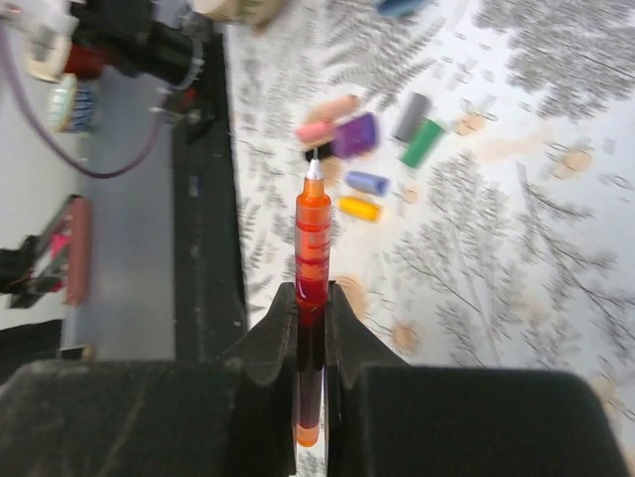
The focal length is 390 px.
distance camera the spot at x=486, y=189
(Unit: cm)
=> It's 21.9cm away.
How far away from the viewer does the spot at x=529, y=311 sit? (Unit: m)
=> Estimated at 0.194m.
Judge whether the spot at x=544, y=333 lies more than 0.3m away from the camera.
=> no
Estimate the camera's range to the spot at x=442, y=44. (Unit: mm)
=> Roughly 254mm from the viewpoint.
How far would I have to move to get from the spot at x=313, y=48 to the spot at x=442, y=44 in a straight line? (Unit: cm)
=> Looks like 13.4cm.
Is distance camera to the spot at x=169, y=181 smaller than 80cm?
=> yes
